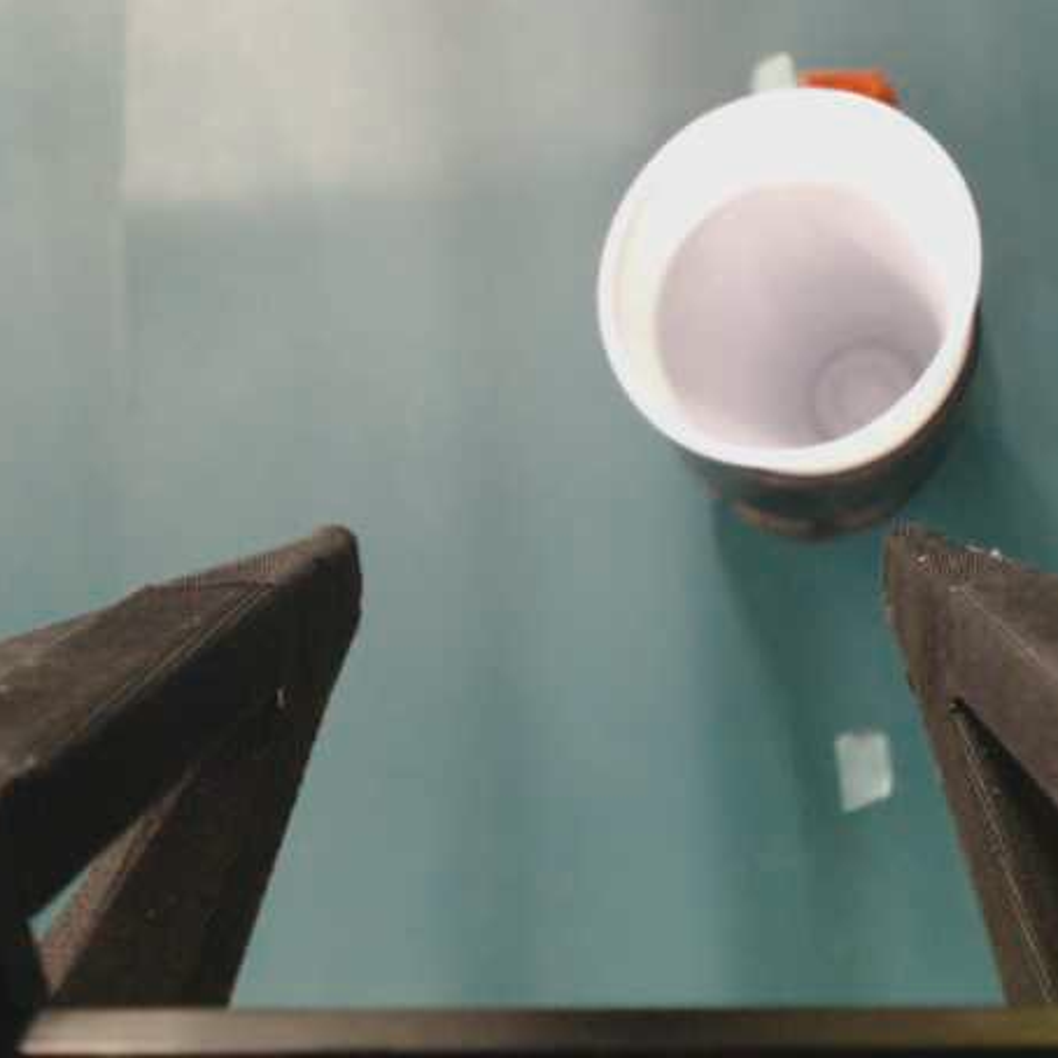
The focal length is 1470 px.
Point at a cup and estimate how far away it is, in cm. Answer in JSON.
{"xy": [791, 276], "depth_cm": 33.2}
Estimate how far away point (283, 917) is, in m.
0.358
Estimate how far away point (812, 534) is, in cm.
35.9
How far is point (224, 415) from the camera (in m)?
0.390
